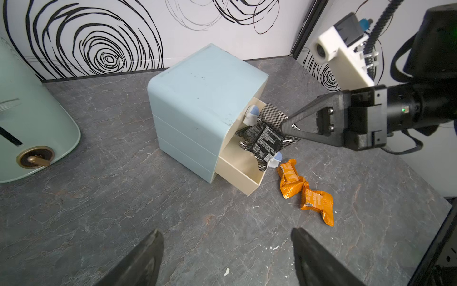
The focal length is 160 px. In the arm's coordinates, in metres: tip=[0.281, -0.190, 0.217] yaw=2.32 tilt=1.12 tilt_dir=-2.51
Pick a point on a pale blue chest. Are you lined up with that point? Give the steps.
Pale blue chest: pixel (197, 99)
Spot straight below the gripper: (197, 257)
Gap right in the picture: about -0.030 m
Gap up in the picture: about 0.162 m
Picture right, in the arm's axes = (cos(yaw), sin(yaw)) = (cos(2.32), sin(2.32)) = (-0.681, 0.732)
Picture up, in the arm's axes = (-sin(yaw), cos(yaw)) = (-0.732, -0.681)
Move = gap right * picture right + gap up * picture up = -0.030 * (-0.681, 0.732) + 0.162 * (-0.732, -0.681) = (-0.098, -0.132) m
Target = tip + move = (0.281, -0.190) + (-0.098, -0.132) = (0.183, -0.322) m
Length of the move = sqrt((-0.098)^2 + (-0.132)^2) = 0.164 m
Lined up (within 0.02 m)? 0.164 >= 0.02, so no
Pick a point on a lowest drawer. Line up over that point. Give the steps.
Lowest drawer: pixel (237, 173)
Spot straight below the gripper: (197, 257)
Gap right in the picture: about 0.043 m
Gap up in the picture: about 0.096 m
Picture right, in the arm's axes = (cos(yaw), sin(yaw)) = (cos(2.32), sin(2.32)) = (-0.681, 0.732)
Picture up, in the arm's axes = (-sin(yaw), cos(yaw)) = (-0.732, -0.681)
Move = gap right * picture right + gap up * picture up = 0.043 * (-0.681, 0.732) + 0.096 * (-0.732, -0.681) = (-0.100, -0.034) m
Target = tip + move = (0.281, -0.190) + (-0.100, -0.034) = (0.181, -0.224) m
Length of the move = sqrt((-0.100)^2 + (-0.034)^2) = 0.106 m
Lined up before the move (within 0.02 m)? 0.106 >= 0.02, so no
